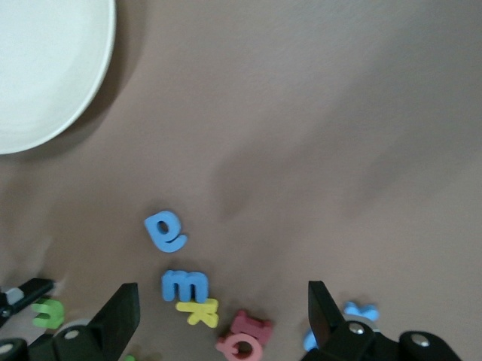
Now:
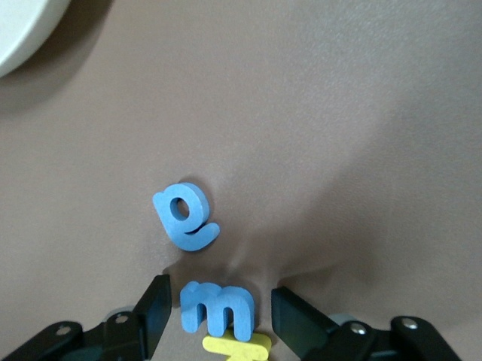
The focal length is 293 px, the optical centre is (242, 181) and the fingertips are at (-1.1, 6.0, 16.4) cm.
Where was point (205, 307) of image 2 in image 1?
[178, 285]
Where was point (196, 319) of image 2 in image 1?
[172, 292]
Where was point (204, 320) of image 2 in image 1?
[177, 292]
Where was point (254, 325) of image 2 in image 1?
[208, 293]
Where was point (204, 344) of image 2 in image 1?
[177, 307]
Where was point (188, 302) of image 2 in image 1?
[167, 283]
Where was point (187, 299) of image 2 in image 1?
[166, 281]
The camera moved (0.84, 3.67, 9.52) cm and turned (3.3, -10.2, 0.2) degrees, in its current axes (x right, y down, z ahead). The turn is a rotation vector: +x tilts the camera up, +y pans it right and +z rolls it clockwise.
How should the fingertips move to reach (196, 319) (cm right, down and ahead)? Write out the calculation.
Match in image 1: (172, 292)
Lens distortion: small
Without the rotation = (172, 292) rotated by (-3.3, 10.2, -0.2) degrees = (225, 309)
Parallax in x = 225 - 196 = 29 px
Pixels from centre = 225 - 242 = -17 px
Depth = (focal length · move right - pixels from centre · move ahead) / parallax = (293 · 0.84 - (-17) · 9.52) / 29 = (246.12 - (-161.84)) / 29 = 407.96 / 29 = 14.1 cm
Right of the camera = (x - centre x) · depth / focal length = (196 - 242) · 14.1 / 293 = -2.2 cm
Down from the camera = (y - centre y) · depth / focal length = (319 - 181) · 14.1 / 293 = 6.6 cm
From the fingertips = (right, down, depth) - fingertips = (-2.2, 6.6, 14.1) - (-1.1, 6.0, 16.4) = (-1.1, 0.6, -2.3) cm
Is that point where the fingertips would close? yes
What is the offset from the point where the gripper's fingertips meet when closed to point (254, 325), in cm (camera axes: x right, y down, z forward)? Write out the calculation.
Match in image 1: (208, 293)
Lens distortion: small, but the parallax is too slight for a reliable depth
Depth by eye ≈ 14.5 cm
Right of the camera = (x - centre x) · depth / focal length = (254 - 242) · 14.5 / 293 = 0.6 cm
Down from the camera = (y - centre y) · depth / focal length = (325 - 181) · 14.5 / 293 = 7.1 cm
From the fingertips = (right, down, depth) - fingertips = (0.6, 7.1, 14.5) - (-1.1, 6.0, 16.4) = (1.7, 1.1, -1.9) cm
Is that point where the fingertips would close? maybe
